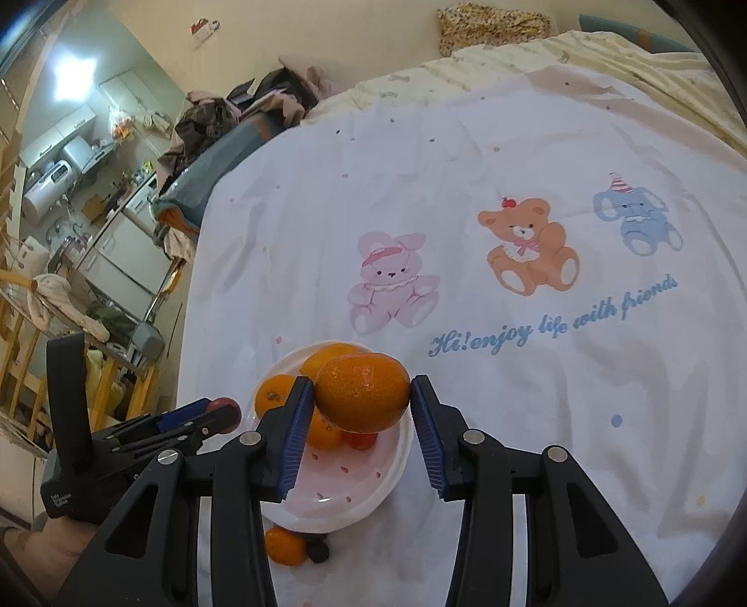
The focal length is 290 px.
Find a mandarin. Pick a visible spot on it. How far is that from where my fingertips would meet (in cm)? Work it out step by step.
Where the fingertips would meet: at (364, 390), depth ≈ 12.9 cm
Mandarin: at (362, 392), depth ≈ 10.9 cm
Ahead = object depth - fingertip depth = 10.9 - 12.9 = -2.0 cm
Right of the fingertips ≈ -0.1 cm
Down from the fingertips ≈ -0.5 cm
Distance = √(ahead² + right² + down²) = √((-2.0)² + (-0.1)² + (-0.5)²) = 2.1 cm
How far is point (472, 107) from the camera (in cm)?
47.3
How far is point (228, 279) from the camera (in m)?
0.438
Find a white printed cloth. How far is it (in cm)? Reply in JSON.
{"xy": [540, 241], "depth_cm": 26.2}
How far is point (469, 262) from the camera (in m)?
0.291
